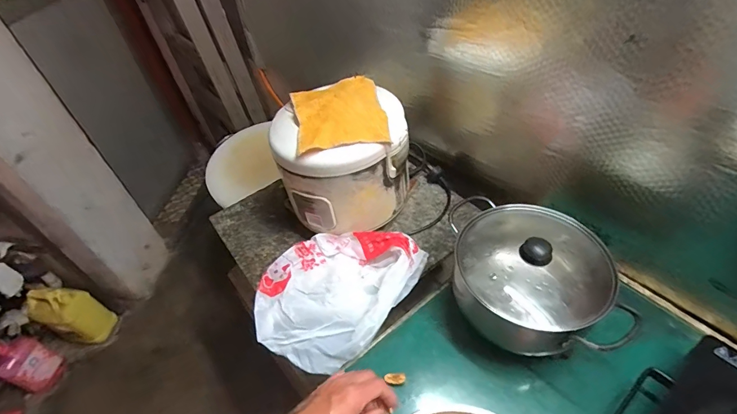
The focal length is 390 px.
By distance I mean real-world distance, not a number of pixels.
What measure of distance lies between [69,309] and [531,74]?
1.709 m

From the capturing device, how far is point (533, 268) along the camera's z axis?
54.9cm

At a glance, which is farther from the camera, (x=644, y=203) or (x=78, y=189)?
(x=78, y=189)

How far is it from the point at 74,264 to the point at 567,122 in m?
1.750

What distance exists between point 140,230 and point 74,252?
0.252 metres

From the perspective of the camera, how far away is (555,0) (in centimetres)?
55.7

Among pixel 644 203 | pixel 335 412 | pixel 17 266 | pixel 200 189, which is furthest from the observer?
pixel 200 189

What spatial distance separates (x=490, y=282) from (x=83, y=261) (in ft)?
5.277

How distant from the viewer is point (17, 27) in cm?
140.1

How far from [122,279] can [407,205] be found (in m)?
1.409

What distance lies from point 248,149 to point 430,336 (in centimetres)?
82.0

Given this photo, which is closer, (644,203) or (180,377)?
(644,203)

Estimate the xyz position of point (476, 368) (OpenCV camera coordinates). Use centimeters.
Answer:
(17.5, 26.1, 62.5)

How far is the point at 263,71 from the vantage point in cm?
155.3

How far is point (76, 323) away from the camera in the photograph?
1506 mm

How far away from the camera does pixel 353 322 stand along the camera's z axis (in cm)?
66.2

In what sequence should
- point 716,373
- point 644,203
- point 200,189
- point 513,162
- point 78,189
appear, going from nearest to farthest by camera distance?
1. point 716,373
2. point 644,203
3. point 513,162
4. point 78,189
5. point 200,189

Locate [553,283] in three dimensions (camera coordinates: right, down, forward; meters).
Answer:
(0.253, 0.106, 0.532)

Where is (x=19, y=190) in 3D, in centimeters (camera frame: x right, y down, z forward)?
(-111.4, -5.3, 123.6)

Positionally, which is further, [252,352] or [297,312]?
[252,352]

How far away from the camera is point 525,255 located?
561 mm

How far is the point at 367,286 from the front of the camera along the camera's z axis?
714 mm

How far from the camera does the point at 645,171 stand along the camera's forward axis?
0.575 m
